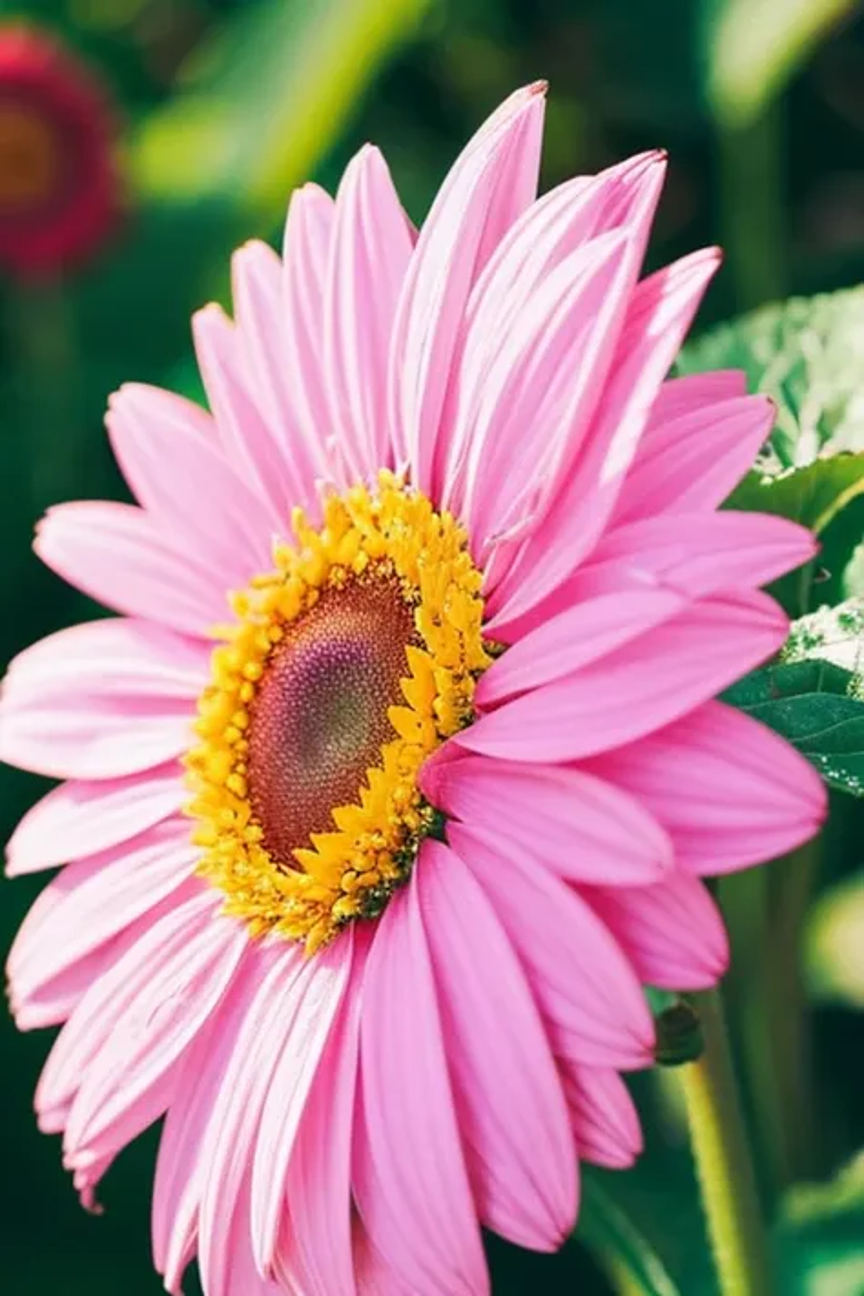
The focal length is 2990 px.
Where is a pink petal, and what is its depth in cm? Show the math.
Location: (496, 1063)
Endpoints: (442, 844), (544, 1249)
Span in pixels = sqrt((544 - 442)^2 + (1249 - 844)^2) = 418 px
True span: about 2.6 cm
Depth = focal length * true span / span in pixels = 2990 * 2.6 / 418 = 18.6 cm
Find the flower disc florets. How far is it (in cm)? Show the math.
Location: (334, 713)
Endpoints: (261, 932), (407, 487)
Span in pixels = sqrt((407 - 261)^2 + (932 - 487)^2) = 468 px
True span: about 3.4 cm
Depth = focal length * true span / span in pixels = 2990 * 3.4 / 468 = 21.7 cm
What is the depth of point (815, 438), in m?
0.218
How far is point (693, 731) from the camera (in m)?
0.184
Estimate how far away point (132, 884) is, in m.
0.219
